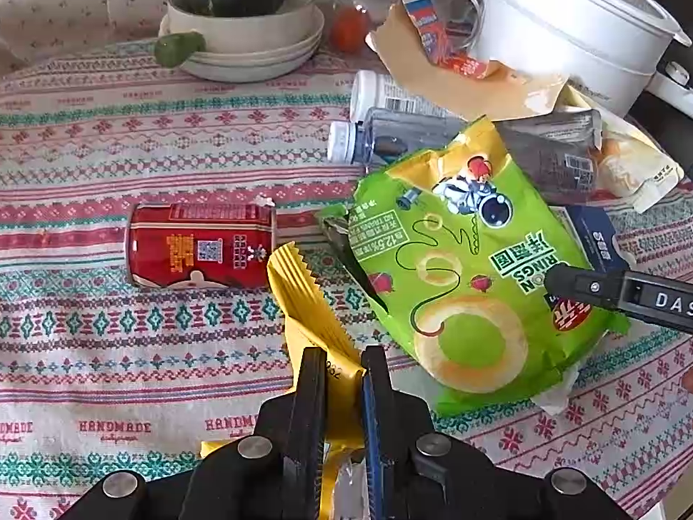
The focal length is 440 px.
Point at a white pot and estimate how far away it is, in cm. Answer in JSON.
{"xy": [573, 23], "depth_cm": 33.2}
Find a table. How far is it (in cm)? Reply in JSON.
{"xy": [61, 338], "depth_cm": 21.6}
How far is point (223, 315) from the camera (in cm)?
25.3
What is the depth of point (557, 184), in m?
0.325
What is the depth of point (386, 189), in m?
0.291
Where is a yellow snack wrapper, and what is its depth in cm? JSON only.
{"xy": [310, 310], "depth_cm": 13.2}
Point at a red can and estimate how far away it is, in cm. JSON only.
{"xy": [200, 244], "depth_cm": 22.7}
